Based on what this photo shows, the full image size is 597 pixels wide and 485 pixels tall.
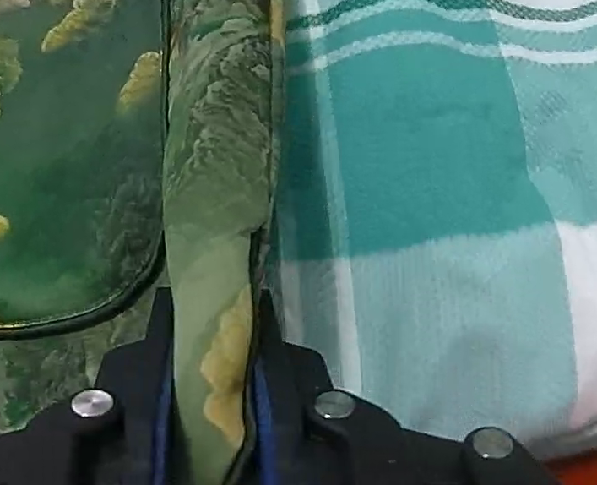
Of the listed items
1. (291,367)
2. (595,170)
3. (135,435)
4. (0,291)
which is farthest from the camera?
(595,170)

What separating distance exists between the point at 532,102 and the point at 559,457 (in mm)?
129

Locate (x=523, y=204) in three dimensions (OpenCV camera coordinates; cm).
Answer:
(7.9, -1.1, 17.0)

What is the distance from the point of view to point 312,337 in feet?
0.508

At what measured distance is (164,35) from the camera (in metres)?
0.172

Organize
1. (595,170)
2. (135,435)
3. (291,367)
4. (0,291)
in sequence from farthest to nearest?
(595,170) → (0,291) → (291,367) → (135,435)

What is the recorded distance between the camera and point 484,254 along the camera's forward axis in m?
0.163

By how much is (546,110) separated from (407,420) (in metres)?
0.123

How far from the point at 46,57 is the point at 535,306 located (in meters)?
0.198

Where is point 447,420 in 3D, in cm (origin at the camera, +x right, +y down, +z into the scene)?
(4.7, 5.6, 15.1)

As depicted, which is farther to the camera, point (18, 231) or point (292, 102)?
point (292, 102)

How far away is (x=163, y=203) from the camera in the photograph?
133 millimetres

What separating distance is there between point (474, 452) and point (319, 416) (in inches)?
1.01

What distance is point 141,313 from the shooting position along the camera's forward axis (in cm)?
13.4

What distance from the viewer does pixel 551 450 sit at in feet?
0.482

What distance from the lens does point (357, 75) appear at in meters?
0.186

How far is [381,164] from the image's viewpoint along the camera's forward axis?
174 mm

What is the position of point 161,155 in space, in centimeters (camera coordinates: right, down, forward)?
(-4.2, -2.6, 15.4)

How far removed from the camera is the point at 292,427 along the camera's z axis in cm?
8.1

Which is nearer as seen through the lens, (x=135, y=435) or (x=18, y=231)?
(x=135, y=435)

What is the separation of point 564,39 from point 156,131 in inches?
6.77

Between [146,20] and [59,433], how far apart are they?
15.7cm

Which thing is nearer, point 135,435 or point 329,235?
point 135,435
